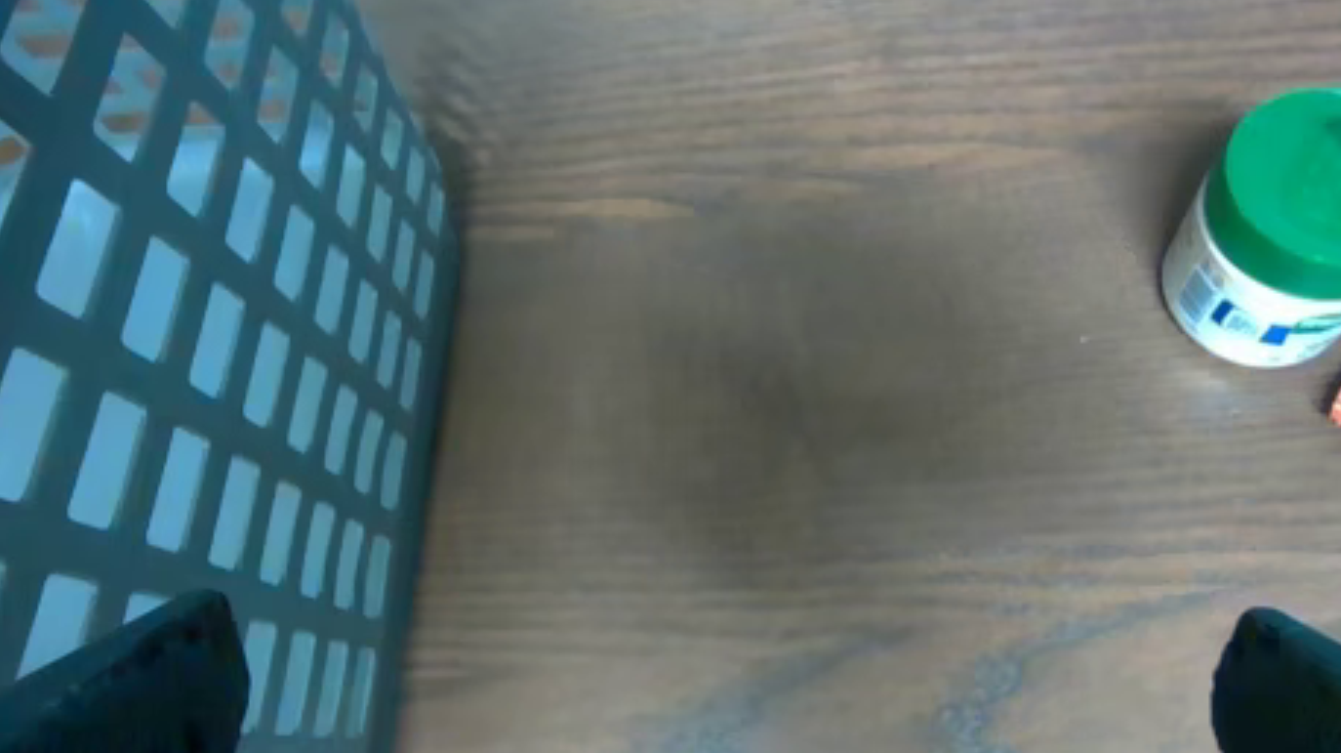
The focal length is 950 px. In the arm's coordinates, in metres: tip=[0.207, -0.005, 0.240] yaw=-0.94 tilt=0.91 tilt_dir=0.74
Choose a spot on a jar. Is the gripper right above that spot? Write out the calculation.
Jar: at (1321, 203)
Going straight down, the gripper lands at: (843, 745)
Gap right in the picture ~ 0.153 m
Gap up in the picture ~ 0.148 m
Picture right, in the arm's axes = (cos(yaw), sin(yaw)) = (cos(-0.94), sin(-0.94)) = (0.590, -0.808)
Picture up, in the arm's axes = (-sin(yaw), cos(yaw)) = (0.808, 0.590)
Move = gap right * picture right + gap up * picture up = 0.153 * (0.590, -0.808) + 0.148 * (0.808, 0.590) = (0.210, -0.036) m
Target = tip + move = (0.207, -0.005) + (0.210, -0.036) = (0.417, -0.041) m
Distance to move = sqrt(0.210**2 + (-0.036)**2) = 0.213 m
Lined up (within 0.02 m)? 0.213 >= 0.02, so no
